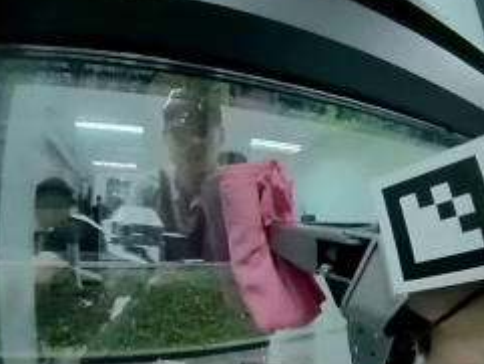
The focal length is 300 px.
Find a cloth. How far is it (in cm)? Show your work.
Location: (258, 264)
Edge pixels: (243, 164), (289, 326)
Size in pixels = √((289 - 243)² + (326 - 164)²) = 168 px
Physical size ≈ 15.0 cm
Distance = focal length · physical size / size in pixels = 300 · 15.0 / 168 = 26.8 cm
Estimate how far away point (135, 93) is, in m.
0.314
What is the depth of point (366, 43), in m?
0.244
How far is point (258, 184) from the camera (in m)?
0.263
